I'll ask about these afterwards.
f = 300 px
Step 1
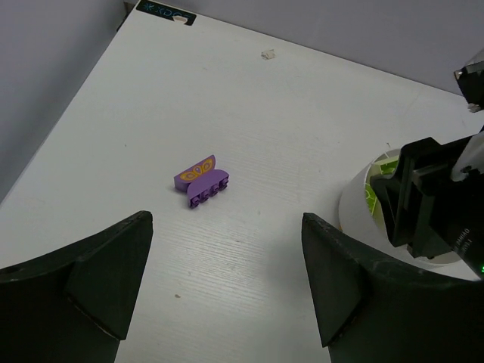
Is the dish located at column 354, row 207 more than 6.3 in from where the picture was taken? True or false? True.
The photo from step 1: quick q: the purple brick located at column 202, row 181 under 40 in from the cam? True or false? True.
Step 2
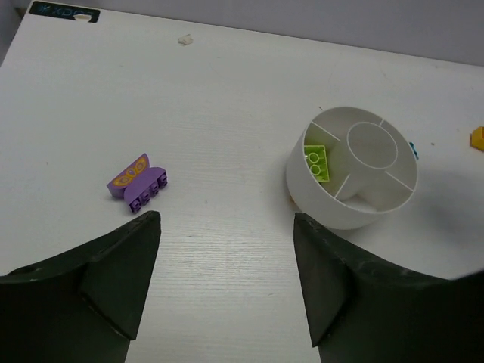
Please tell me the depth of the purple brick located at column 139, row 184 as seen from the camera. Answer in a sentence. The purple brick located at column 139, row 184 appears at a camera distance of 14.4 in.
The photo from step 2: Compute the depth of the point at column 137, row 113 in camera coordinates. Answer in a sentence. From where the picture was taken, the point at column 137, row 113 is about 17.5 in away.
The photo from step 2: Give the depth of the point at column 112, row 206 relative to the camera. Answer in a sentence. The z-distance from the camera to the point at column 112, row 206 is 15.0 in.
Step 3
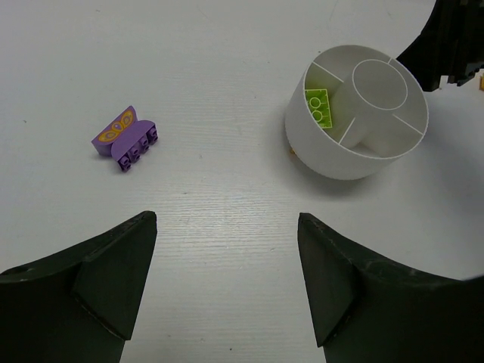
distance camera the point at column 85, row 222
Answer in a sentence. Relative to the camera, the point at column 85, row 222 sits at a depth of 13.0 in.
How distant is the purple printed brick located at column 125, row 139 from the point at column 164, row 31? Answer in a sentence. The distance of the point at column 164, row 31 from the purple printed brick located at column 125, row 139 is about 7.9 in.
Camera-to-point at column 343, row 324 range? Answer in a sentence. Relative to the camera, the point at column 343, row 324 sits at a depth of 3.3 in.
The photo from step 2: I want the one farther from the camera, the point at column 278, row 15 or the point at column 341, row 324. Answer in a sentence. Comparing the point at column 341, row 324 and the point at column 278, row 15, the more distant object is the point at column 278, row 15.
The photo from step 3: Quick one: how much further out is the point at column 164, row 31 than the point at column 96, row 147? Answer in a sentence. The extra depth of the point at column 164, row 31 over the point at column 96, row 147 is 3.7 in.
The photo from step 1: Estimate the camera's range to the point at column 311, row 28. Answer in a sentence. Along the camera's viewing axis, the point at column 311, row 28 is 21.1 in out.
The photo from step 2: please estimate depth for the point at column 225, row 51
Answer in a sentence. The depth at the point at column 225, row 51 is 20.7 in.
